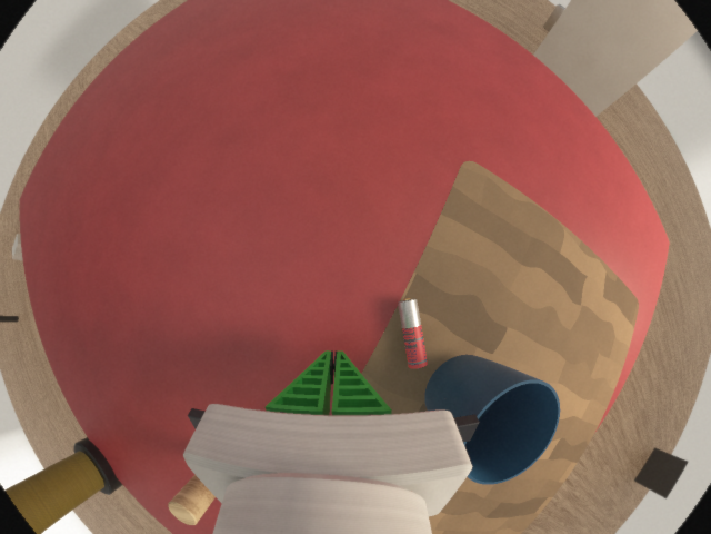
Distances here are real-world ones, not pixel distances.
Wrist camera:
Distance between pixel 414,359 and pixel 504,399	86 mm
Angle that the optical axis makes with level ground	84 deg
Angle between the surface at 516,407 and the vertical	2 deg
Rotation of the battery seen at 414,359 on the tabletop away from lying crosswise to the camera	80 deg
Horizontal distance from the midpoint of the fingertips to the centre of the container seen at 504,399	108 mm
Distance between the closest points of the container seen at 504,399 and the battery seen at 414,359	12 mm
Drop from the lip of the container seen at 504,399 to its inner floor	74 mm
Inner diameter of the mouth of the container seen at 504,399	65 mm
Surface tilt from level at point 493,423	88 deg
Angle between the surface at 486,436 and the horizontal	88 deg
